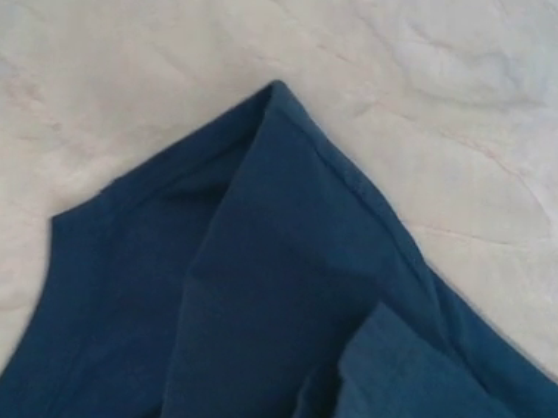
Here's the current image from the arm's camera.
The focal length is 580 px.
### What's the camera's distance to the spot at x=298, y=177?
255 mm

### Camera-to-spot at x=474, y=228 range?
269 mm

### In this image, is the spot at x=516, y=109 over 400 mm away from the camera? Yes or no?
no

